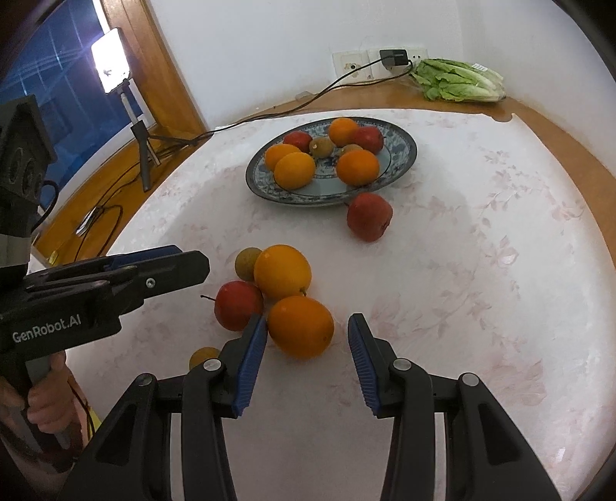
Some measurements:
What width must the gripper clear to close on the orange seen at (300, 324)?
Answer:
Around 3.4 centimetres.
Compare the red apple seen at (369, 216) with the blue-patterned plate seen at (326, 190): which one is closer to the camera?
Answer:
The red apple.
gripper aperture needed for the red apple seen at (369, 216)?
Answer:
Around 2.9 centimetres.
